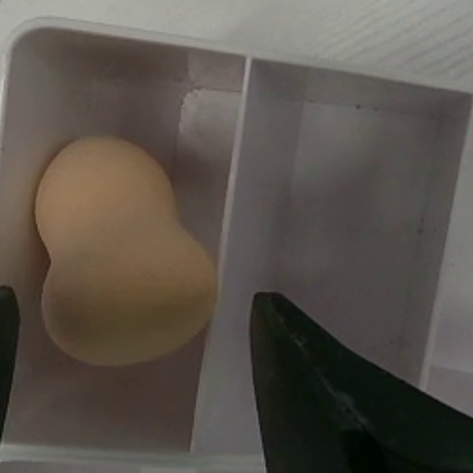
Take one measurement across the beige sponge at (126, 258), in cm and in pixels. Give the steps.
True span ≈ 5.5 cm
Endpoints: (117, 138), (134, 363)
Apparent span = √((134 - 117)² + (363 - 138)²) = 226 px
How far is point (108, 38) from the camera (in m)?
0.160
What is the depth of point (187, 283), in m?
0.165
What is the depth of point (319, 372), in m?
0.099
